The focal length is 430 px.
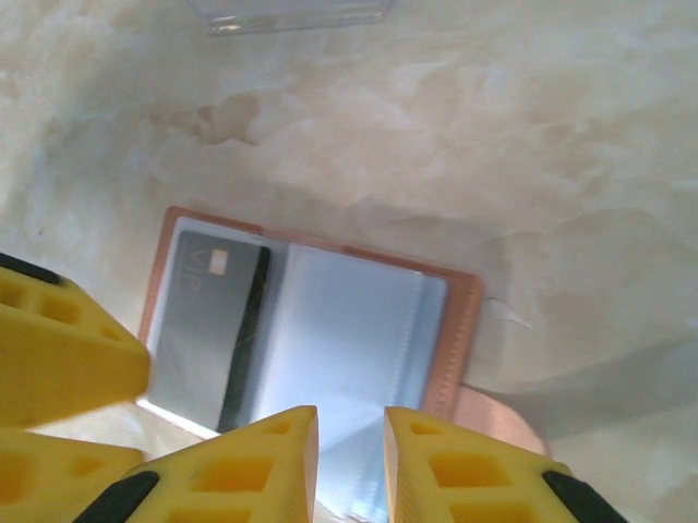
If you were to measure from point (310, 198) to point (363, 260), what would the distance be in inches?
1.69

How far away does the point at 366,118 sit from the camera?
185 millimetres

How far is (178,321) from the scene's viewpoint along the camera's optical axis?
0.675ft

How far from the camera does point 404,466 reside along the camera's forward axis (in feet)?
0.22

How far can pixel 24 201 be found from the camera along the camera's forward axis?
0.930 feet

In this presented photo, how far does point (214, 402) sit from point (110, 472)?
109 mm

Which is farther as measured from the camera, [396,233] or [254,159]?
[254,159]

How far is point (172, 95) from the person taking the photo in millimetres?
236

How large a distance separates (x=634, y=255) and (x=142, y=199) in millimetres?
233

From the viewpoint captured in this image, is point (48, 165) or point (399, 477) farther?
point (48, 165)

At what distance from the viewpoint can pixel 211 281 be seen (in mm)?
198

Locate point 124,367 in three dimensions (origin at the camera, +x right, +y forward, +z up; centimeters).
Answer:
(-6.2, 11.8, -2.8)

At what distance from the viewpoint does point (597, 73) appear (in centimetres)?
15.0

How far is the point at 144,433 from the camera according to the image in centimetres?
22.0

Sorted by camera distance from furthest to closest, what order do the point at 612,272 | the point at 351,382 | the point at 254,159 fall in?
the point at 254,159 > the point at 351,382 > the point at 612,272

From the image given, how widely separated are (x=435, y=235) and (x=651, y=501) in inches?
4.36

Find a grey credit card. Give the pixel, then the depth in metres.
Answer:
(207, 321), 0.197 metres

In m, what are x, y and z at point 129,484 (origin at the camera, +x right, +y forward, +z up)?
(-0.031, 0.060, -0.031)
